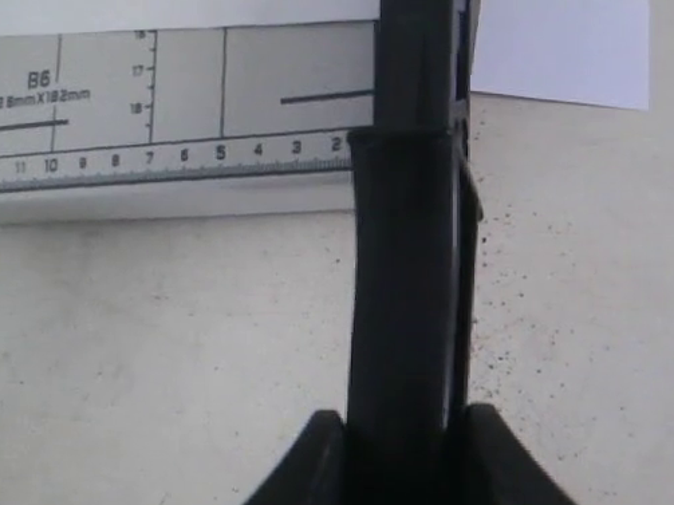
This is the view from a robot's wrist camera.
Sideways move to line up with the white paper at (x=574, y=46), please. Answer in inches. Right: 1.8 inches
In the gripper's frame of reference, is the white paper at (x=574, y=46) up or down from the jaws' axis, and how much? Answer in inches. Up: 2.7 inches
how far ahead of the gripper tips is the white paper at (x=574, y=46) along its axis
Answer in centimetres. 8.4 centimetres
